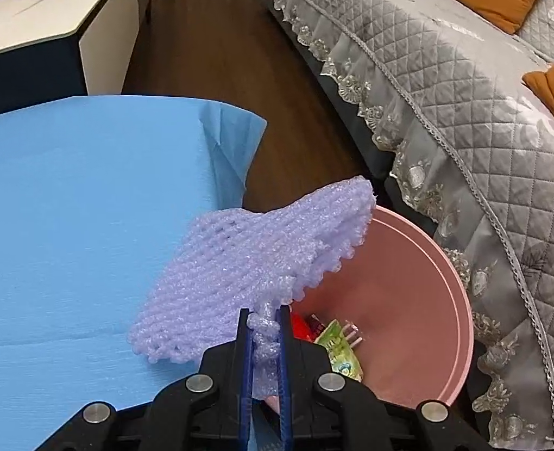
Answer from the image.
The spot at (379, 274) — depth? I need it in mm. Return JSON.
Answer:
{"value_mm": 407}
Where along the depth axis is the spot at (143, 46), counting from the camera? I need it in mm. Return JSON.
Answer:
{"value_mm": 1072}
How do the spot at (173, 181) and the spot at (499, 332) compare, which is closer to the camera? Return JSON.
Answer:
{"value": "spot at (173, 181)"}
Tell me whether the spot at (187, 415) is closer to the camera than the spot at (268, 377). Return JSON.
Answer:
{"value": true}
